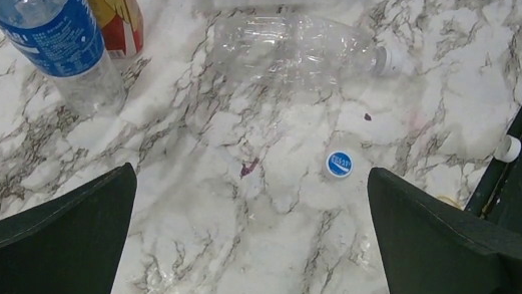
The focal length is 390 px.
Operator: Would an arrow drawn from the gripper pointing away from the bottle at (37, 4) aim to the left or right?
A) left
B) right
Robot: B
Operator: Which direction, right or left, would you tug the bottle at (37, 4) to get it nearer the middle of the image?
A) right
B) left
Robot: A
